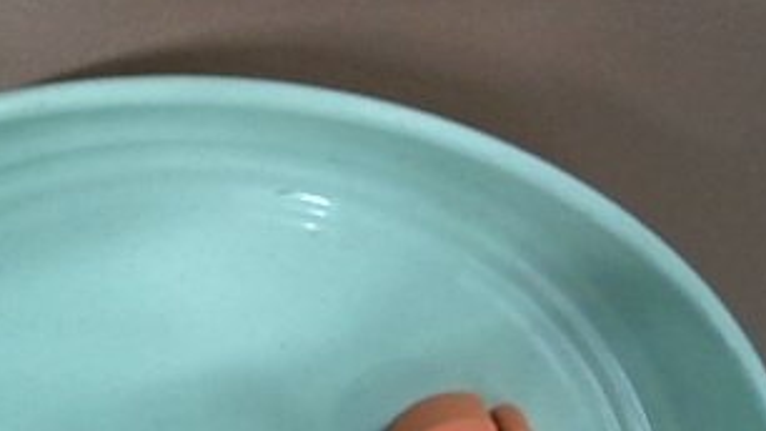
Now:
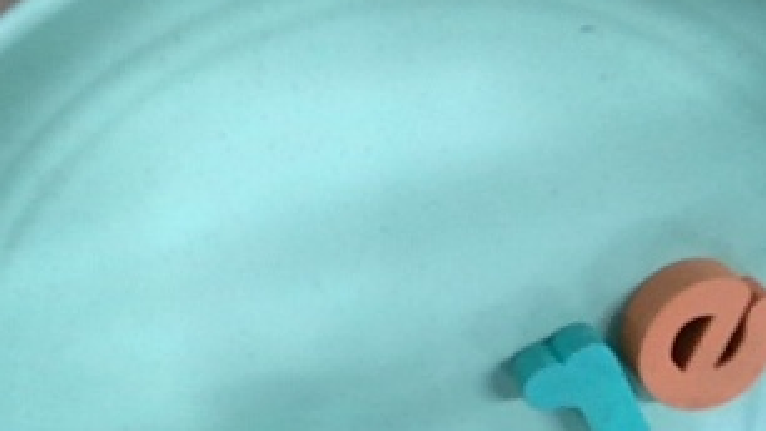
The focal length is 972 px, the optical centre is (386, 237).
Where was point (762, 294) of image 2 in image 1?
[511, 429]
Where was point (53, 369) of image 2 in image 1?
out of view
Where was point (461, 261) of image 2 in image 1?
[198, 413]
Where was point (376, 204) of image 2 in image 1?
[99, 367]
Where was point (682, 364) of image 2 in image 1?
out of view
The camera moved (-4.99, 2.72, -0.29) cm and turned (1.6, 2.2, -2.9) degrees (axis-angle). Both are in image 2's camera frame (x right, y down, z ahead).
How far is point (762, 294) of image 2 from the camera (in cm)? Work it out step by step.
Match in image 1: (511, 429)
Lens distortion: small
Corrected for the turn = (511, 429) rotated by (-1.6, -2.2, 2.9) degrees = (463, 462)
Disparity in x = 463 - 762 = -299 px
Pixels from centre = 463 - 386 = 77 px
Depth = (focal length × move right - pixels from centre × move ahead) / disparity = (972 × (-4.99) - 77 × (-0.29)) / (-299) = (-4850.28 - (-22.33)) / (-299) = -4827.95 / (-299) = 16.1 cm
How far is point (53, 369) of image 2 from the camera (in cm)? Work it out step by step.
Match in image 1: out of view, so can't triangulate
Depth ≈ 15.4 cm
